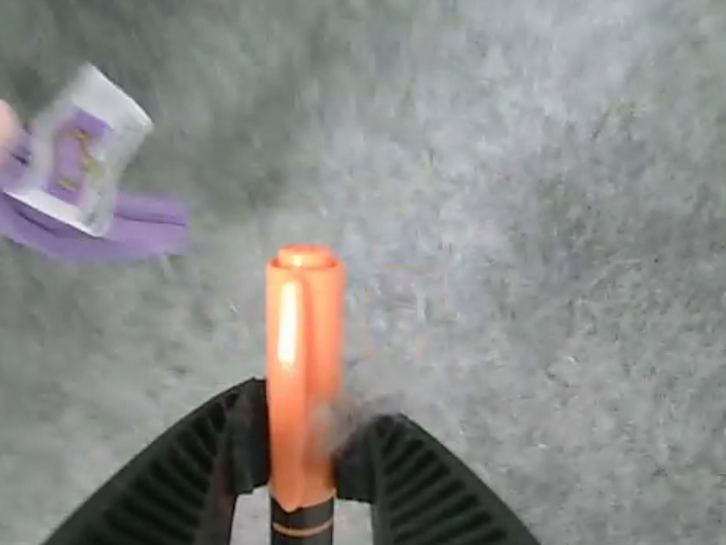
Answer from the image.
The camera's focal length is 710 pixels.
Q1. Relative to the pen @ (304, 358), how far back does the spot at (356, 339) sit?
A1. 140 millimetres

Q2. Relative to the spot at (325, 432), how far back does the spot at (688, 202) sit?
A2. 140 millimetres

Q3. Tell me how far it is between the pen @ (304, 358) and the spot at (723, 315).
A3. 206 millimetres

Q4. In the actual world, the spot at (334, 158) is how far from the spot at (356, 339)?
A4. 64 millimetres

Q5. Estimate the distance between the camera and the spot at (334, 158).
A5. 244 millimetres

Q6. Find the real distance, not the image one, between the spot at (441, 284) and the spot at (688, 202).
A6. 93 millimetres

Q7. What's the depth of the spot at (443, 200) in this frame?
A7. 249 millimetres

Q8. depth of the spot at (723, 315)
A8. 263 millimetres

